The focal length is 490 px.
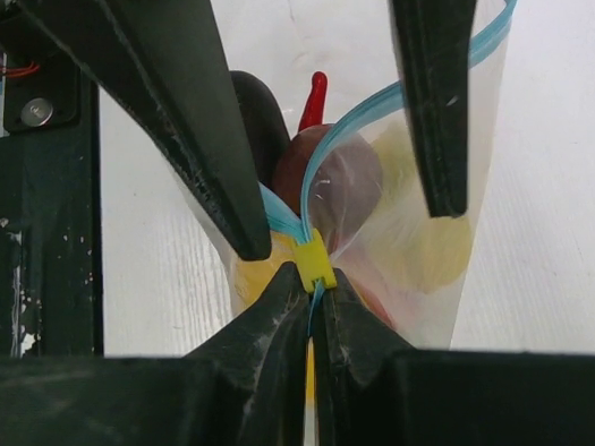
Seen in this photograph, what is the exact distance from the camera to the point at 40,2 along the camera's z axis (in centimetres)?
8.2

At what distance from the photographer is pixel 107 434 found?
0.031 m

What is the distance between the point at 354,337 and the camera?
8.8 cm

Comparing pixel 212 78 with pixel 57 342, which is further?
pixel 57 342

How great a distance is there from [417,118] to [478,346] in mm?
305

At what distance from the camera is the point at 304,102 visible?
0.437 meters

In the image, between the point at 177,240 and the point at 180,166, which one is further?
the point at 177,240

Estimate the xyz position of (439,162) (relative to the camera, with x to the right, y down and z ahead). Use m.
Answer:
(0.029, -0.012, 0.097)

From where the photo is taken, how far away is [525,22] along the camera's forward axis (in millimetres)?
439

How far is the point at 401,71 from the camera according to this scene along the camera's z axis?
0.293 feet

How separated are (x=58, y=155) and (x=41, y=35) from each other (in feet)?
0.358

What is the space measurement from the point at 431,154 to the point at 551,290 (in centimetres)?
31.9

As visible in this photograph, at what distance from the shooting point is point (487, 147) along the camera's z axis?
0.403m

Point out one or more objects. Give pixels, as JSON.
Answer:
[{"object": "blue zipper strip", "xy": [376, 109]}]

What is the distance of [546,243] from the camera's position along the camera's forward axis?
0.372 meters

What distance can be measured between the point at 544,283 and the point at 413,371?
14.76 inches

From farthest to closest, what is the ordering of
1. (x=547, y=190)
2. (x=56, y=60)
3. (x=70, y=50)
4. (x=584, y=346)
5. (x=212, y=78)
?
(x=56, y=60), (x=547, y=190), (x=584, y=346), (x=212, y=78), (x=70, y=50)

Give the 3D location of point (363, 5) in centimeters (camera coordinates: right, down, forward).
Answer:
(6.4, -21.1, 46.5)
